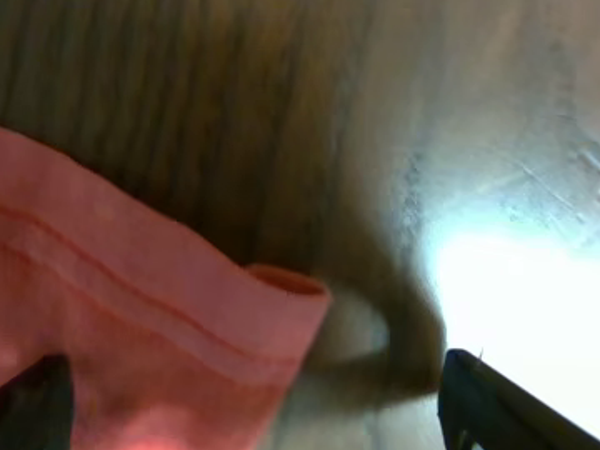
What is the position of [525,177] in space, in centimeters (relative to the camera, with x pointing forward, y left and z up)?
(9.3, -3.7, 0.8)

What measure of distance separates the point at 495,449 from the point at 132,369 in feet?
0.192

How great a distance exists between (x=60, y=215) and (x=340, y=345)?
0.054 metres

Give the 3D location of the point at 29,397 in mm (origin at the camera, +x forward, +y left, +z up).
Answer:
(77, 40, -25)

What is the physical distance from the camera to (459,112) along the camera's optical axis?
0.088 m

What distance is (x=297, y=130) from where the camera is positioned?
87mm

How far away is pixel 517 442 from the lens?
0.071 metres

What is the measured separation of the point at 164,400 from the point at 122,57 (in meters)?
0.060

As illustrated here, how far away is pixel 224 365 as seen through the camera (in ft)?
0.313

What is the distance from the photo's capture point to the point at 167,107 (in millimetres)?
84

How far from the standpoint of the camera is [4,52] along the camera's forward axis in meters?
0.079

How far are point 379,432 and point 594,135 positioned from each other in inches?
2.55

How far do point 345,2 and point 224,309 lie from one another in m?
0.053

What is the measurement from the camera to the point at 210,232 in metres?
0.091

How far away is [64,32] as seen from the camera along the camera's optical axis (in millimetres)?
79

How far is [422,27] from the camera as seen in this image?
84mm

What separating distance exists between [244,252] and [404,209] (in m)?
0.028

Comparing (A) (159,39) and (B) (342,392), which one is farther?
(B) (342,392)

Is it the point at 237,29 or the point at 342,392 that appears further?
the point at 342,392

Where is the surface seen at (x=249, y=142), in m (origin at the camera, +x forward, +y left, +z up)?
(0.087, 0.008, 0.013)
